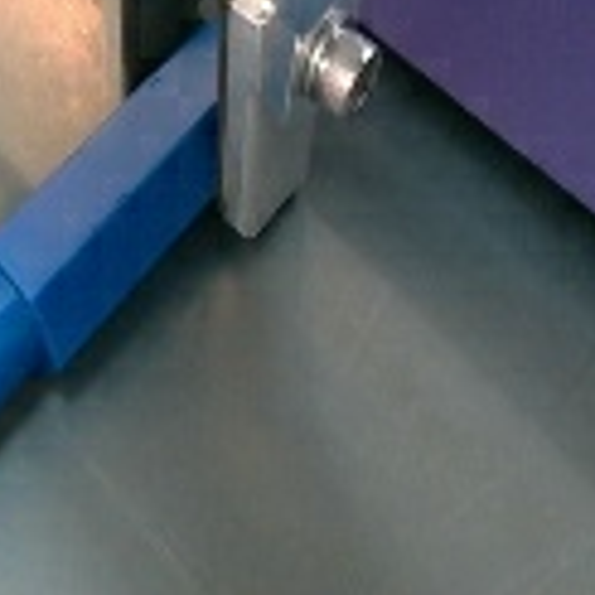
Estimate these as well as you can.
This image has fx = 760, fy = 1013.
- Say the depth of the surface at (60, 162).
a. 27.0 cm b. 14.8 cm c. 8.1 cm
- b
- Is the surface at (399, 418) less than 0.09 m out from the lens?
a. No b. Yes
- a
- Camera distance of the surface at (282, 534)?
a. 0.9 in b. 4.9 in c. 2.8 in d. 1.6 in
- b
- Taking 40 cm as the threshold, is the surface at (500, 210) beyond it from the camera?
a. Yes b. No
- b
